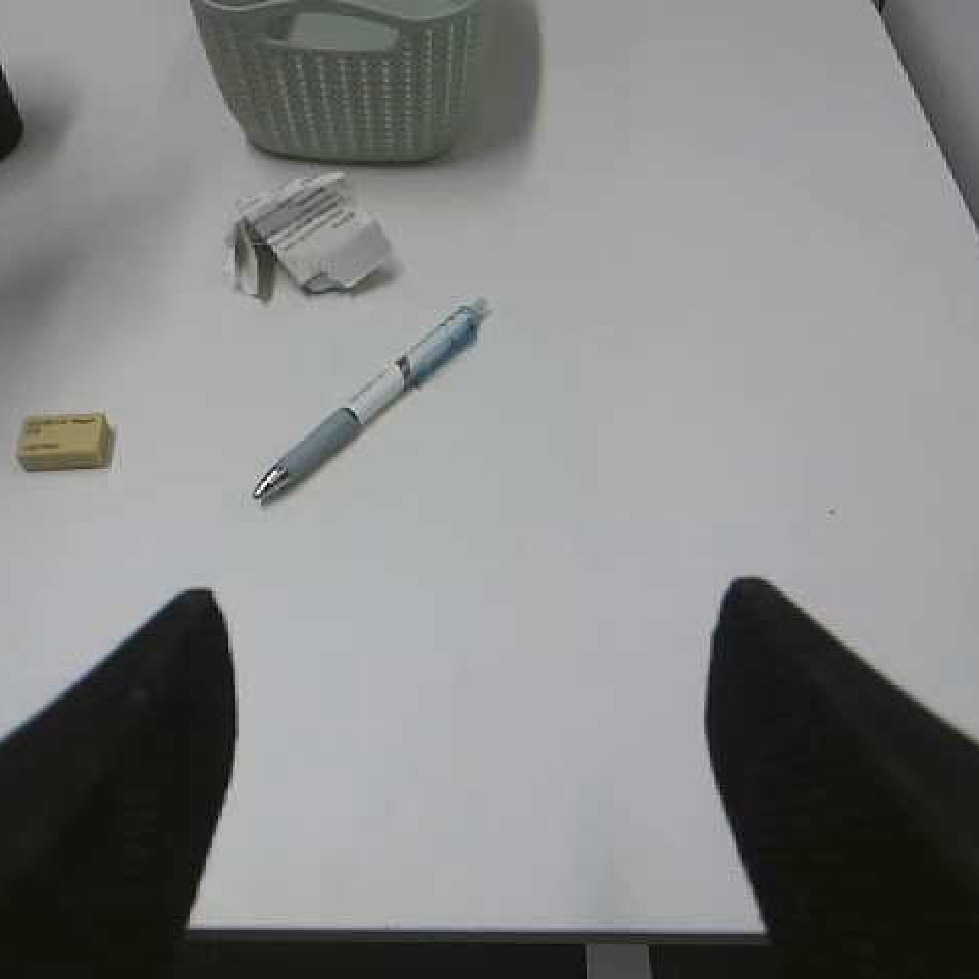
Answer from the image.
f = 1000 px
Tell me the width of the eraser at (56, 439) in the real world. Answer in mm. I'd put it at 21mm.
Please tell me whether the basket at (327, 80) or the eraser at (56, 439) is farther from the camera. The basket sits farther back.
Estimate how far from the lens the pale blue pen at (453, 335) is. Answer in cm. Looks like 44.8cm.
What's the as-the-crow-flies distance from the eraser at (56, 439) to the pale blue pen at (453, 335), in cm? Estimated: 17.1cm.
